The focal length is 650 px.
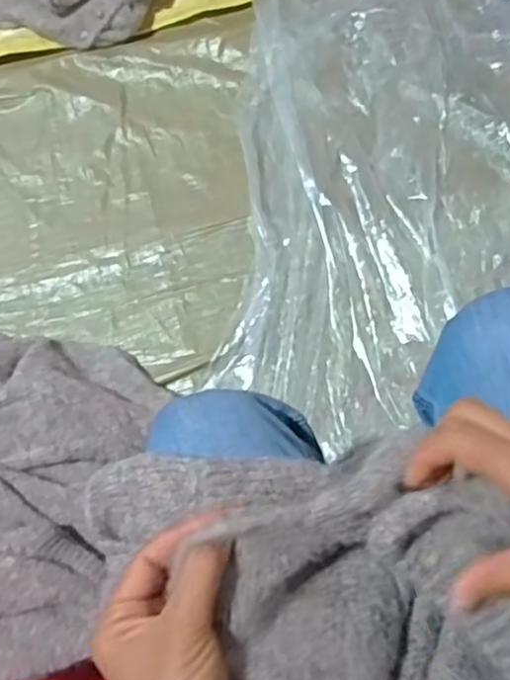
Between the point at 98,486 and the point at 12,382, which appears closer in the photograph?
the point at 98,486

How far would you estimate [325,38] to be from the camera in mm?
993

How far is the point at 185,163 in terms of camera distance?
1013 mm

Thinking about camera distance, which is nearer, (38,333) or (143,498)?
(143,498)

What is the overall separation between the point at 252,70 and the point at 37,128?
348 millimetres

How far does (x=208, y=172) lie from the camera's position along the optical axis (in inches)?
39.52

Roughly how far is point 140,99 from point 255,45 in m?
0.203

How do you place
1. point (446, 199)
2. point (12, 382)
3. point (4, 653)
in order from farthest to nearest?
point (446, 199)
point (12, 382)
point (4, 653)

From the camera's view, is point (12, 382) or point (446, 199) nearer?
point (12, 382)

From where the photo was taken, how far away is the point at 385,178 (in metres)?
0.946

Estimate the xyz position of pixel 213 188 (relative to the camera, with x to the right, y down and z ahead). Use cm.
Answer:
(-6.3, -23.7, 100.7)

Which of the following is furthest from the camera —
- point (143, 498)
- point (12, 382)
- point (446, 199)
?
point (446, 199)

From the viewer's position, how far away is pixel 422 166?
943 mm

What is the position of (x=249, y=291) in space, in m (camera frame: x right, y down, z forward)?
(-0.006, -0.072, 0.940)

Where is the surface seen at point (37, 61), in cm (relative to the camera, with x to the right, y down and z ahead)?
(-35.7, -46.1, 108.3)

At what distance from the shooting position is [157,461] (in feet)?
1.592

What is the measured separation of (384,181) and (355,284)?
174 millimetres

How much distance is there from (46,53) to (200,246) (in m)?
0.446

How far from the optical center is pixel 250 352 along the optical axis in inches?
35.53

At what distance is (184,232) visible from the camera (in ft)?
3.282

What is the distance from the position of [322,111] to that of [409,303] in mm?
326

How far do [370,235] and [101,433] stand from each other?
0.442m

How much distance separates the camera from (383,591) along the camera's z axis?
39.7cm
